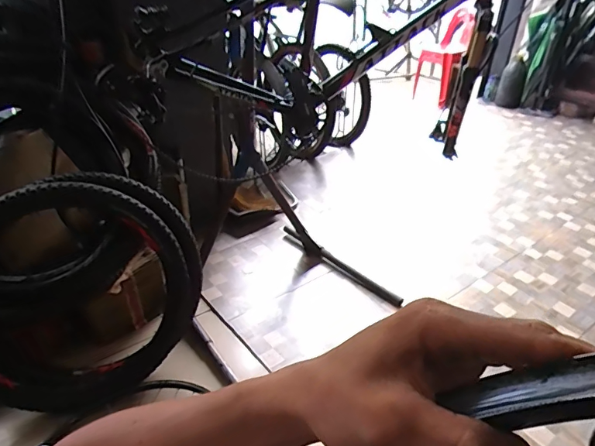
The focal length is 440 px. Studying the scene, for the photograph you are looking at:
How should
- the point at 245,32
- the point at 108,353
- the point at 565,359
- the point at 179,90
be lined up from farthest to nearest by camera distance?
the point at 108,353
the point at 245,32
the point at 179,90
the point at 565,359

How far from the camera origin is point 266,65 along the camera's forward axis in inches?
104.15

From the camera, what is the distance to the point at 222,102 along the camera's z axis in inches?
70.75

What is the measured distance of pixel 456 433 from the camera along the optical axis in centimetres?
17.7

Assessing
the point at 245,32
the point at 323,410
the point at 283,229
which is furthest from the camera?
the point at 283,229

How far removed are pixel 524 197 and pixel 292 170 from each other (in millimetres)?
1358

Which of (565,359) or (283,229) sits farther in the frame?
(283,229)

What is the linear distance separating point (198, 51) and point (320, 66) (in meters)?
1.722

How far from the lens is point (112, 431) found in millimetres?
320

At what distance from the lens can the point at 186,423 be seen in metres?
0.284

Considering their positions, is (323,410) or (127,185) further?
(127,185)

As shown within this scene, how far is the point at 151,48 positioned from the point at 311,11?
407 millimetres

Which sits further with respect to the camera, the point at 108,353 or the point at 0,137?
the point at 108,353

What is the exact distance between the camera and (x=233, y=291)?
1749 mm

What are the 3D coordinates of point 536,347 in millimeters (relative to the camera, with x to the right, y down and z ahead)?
(102, 53, 194)

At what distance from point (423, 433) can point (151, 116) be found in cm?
93.7

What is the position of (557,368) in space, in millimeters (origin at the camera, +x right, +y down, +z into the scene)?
(108, 61, 191)

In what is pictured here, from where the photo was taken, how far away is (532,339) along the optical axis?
0.195 metres

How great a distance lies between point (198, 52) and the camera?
1.009 metres

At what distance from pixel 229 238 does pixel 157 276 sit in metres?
0.605

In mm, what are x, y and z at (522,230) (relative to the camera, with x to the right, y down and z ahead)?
(1117, 36, 2264)

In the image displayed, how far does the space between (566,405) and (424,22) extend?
4.170 feet

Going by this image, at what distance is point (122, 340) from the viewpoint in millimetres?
1542
